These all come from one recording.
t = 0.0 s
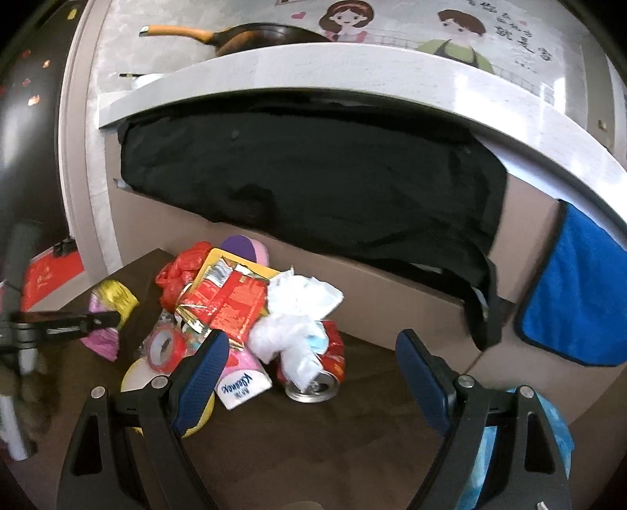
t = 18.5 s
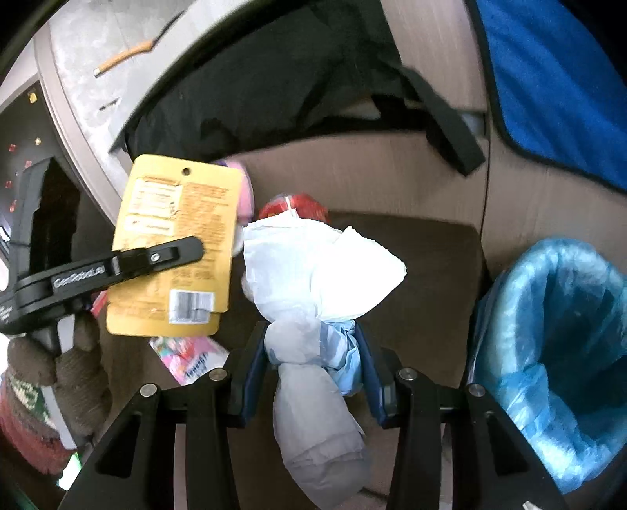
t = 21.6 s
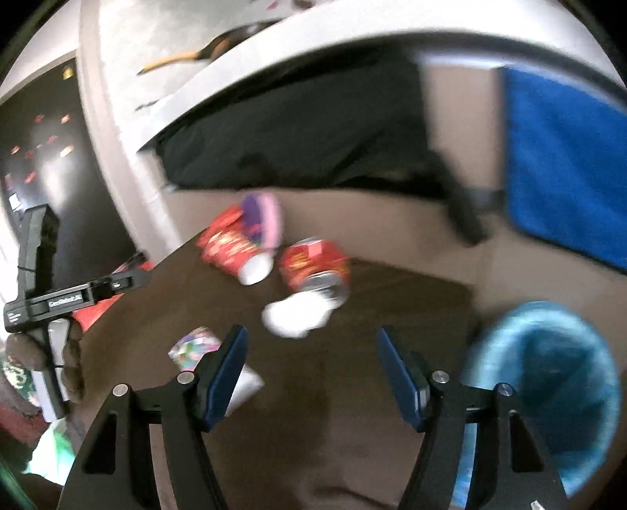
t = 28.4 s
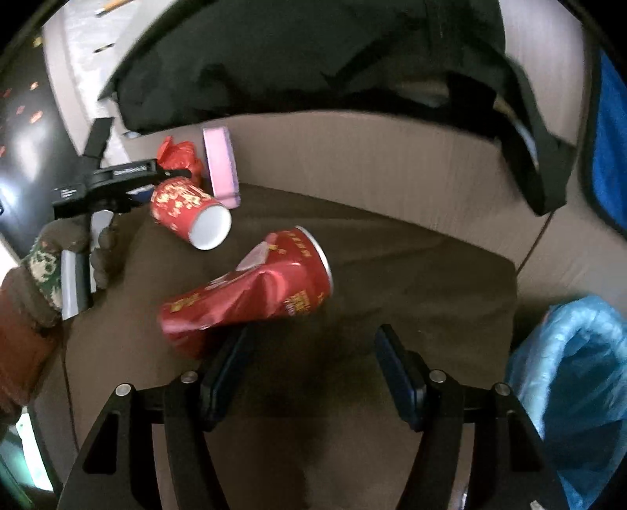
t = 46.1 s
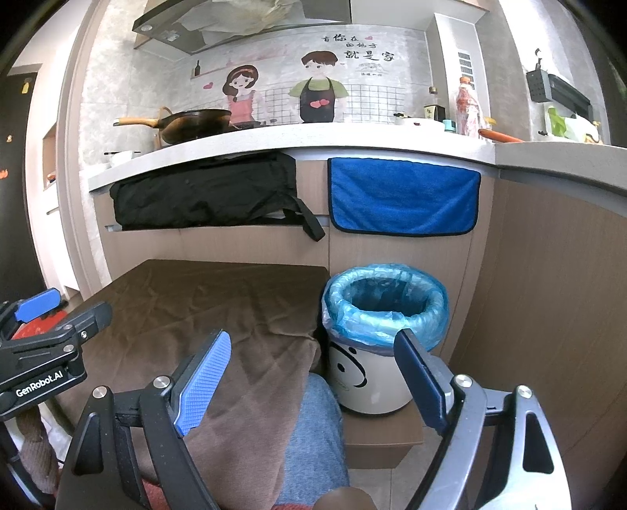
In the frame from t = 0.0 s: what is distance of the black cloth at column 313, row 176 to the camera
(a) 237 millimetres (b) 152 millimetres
(a)
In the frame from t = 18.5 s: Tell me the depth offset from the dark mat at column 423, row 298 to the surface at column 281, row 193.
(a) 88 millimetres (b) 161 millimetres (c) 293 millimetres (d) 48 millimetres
(b)
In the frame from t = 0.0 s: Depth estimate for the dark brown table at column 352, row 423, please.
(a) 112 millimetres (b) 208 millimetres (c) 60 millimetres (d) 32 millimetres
(b)
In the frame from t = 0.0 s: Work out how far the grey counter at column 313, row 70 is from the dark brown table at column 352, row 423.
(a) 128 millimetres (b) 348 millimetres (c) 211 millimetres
(b)
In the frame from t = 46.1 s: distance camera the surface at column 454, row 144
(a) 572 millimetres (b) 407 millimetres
(b)
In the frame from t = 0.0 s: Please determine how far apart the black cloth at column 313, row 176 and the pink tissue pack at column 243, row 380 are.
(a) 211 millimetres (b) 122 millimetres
(a)
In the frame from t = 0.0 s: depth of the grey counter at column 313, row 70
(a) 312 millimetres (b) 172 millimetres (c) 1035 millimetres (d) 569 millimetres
(b)
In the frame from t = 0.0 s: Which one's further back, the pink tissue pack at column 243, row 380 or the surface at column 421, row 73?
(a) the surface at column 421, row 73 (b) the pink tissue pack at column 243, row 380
(b)
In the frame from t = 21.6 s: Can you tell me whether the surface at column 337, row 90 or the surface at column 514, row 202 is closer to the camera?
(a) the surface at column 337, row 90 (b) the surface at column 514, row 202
(b)
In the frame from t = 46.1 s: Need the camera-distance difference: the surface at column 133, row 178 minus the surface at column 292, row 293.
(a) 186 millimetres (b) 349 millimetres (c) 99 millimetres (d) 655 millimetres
(c)
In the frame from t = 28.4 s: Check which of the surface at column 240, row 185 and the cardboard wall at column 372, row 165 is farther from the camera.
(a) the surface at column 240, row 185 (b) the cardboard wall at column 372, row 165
(a)
